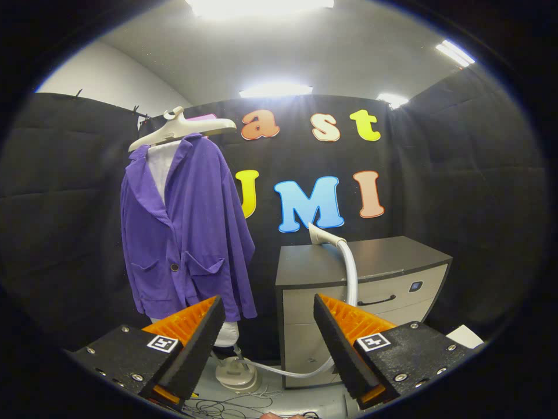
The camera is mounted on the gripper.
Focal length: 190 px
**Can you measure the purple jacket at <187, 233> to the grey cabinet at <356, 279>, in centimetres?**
40.2 cm

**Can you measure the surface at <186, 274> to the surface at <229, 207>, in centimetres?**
21.8 cm

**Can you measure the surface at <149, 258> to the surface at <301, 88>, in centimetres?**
331.8 cm

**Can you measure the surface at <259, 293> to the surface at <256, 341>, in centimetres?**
36.8 cm

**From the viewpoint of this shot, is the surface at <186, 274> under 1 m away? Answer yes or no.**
yes

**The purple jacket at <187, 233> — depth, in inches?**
16.1 in

